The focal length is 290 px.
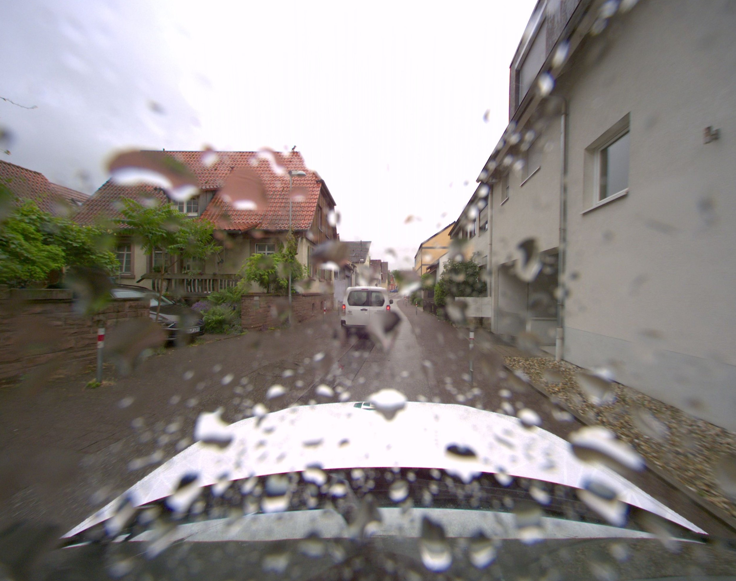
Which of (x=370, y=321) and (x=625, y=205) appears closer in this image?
(x=625, y=205)

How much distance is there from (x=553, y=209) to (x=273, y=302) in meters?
9.52

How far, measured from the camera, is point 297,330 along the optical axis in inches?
435

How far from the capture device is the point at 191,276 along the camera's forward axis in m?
12.0

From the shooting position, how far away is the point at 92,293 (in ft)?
14.7

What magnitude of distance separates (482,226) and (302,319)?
1005cm

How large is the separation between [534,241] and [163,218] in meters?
9.35

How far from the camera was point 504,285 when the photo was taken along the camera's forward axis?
11947 mm

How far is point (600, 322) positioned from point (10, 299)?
9699 mm

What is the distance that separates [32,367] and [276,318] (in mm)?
6946

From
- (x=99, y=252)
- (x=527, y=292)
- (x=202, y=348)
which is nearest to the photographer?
(x=202, y=348)

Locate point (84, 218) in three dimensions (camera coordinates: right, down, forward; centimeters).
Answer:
(-1367, -343, 1414)

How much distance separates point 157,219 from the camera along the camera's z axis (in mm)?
6375

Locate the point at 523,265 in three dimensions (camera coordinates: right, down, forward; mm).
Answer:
(5490, -857, 10030)

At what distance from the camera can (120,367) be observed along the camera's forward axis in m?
4.57

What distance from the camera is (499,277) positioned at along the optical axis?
11982 mm

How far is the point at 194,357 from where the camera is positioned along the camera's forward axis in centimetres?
661

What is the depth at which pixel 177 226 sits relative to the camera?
7.27m

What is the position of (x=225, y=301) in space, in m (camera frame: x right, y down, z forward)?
(-5.49, 0.43, 11.17)

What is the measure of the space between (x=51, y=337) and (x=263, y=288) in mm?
6218

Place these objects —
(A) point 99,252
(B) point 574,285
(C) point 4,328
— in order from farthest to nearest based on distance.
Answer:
(A) point 99,252 → (B) point 574,285 → (C) point 4,328

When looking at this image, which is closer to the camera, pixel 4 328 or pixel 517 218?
pixel 4 328

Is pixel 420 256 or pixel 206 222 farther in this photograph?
pixel 420 256
